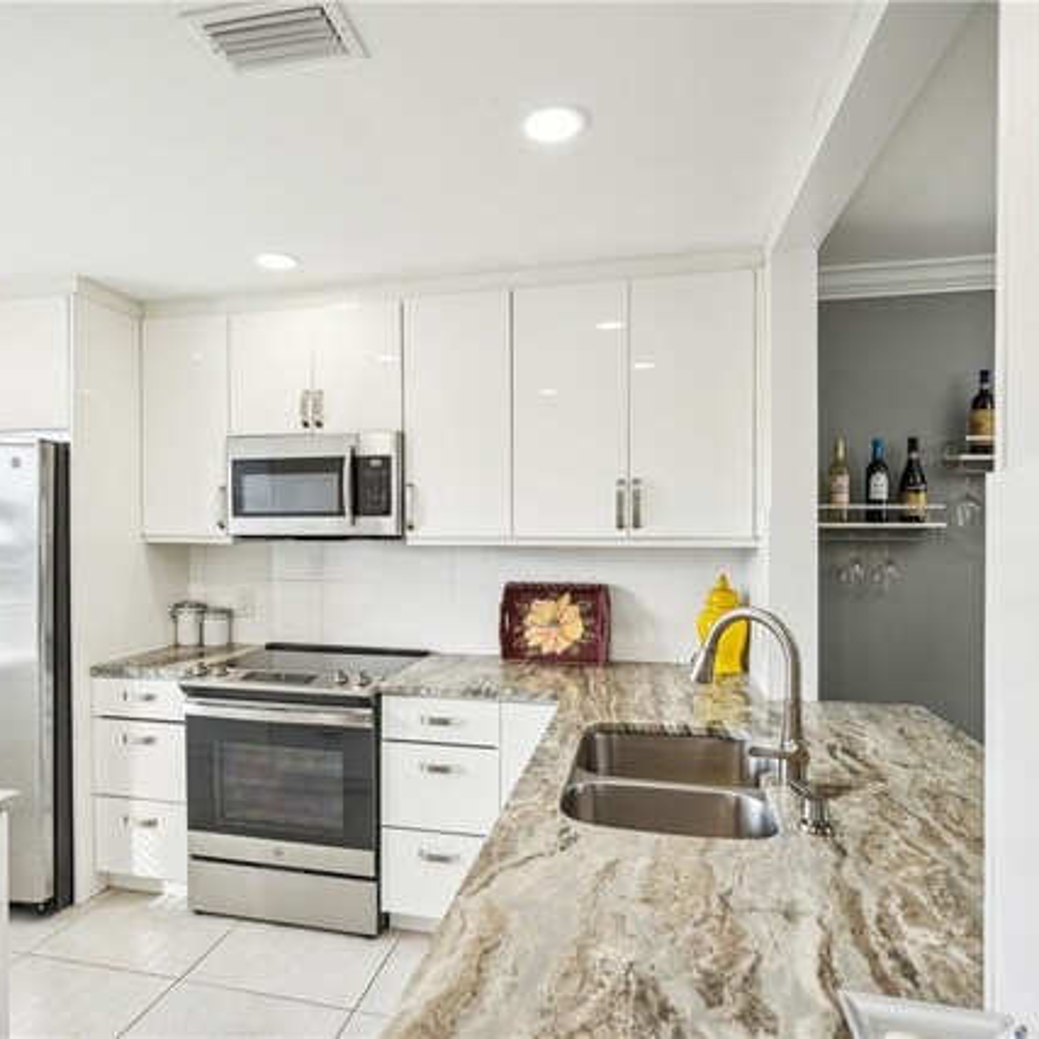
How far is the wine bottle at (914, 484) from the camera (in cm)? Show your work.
Endpoints: (912, 436), (912, 522)
True span ≈ 31.0 cm
Apparent span = 522 - 436 = 86 px
Focal length ≈ 740 px
Depth = focal length × true span / apparent span = 740 × 31.0 / 86 = 266.7 cm
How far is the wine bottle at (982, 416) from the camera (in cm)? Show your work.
Endpoints: (981, 369), (980, 452)
True span ≈ 29.1 cm
Apparent span = √((981 - 980)² + (452 - 369)²) = 83 px
Depth = focal length × true span / apparent span = 740 × 29.1 / 83 = 259.4 cm
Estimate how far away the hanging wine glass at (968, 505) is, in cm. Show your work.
Endpoints: (970, 476), (962, 529)
True span ≈ 19.5 cm
Apparent span = √((970 - 962)² + (529 - 476)²) = 54 px
Depth = focal length × true span / apparent span = 740 × 19.5 / 54 = 267.2 cm
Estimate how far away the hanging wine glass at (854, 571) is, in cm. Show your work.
Endpoints: (853, 545), (853, 592)
True span ≈ 17.7 cm
Apparent span = 592 - 545 = 47 px
Depth = focal length × true span / apparent span = 740 × 17.7 / 47 = 278.7 cm
